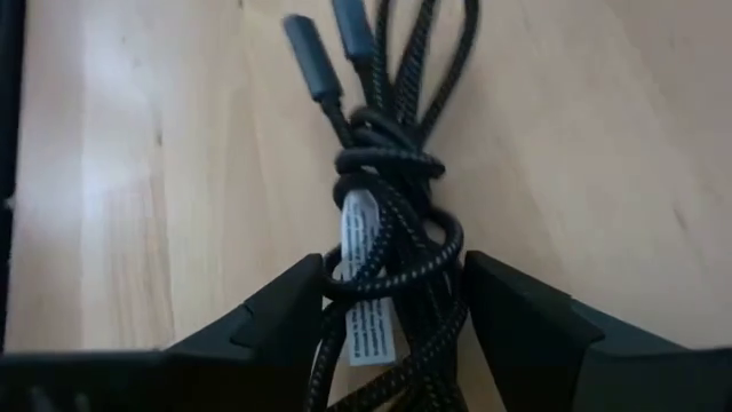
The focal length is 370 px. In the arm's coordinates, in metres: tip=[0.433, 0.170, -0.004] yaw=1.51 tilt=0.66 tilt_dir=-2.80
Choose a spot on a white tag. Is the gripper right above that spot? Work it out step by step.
White tag: pixel (370, 332)
Spot straight below the gripper: (401, 270)
Error right in the picture ≈ -0.007 m
Error up in the picture ≈ -0.017 m
Picture right, in the arm's axes = (cos(yaw), sin(yaw)) = (cos(1.51), sin(1.51)) = (0.061, 0.998)
Picture up, in the arm's axes = (-sin(yaw), cos(yaw)) = (-0.998, 0.061)
Move = error right · picture right + error up · picture up = -0.007 · (0.061, 0.998) + (-0.017) · (-0.998, 0.061) = (0.017, -0.008) m
Target = tip + move = (0.433, 0.170) + (0.017, -0.008) = (0.450, 0.162) m
Length of the move = √(0.017² + (-0.008)²) = 0.019 m
Lined up (within 0.02 m)? 0.019 < 0.02, so yes
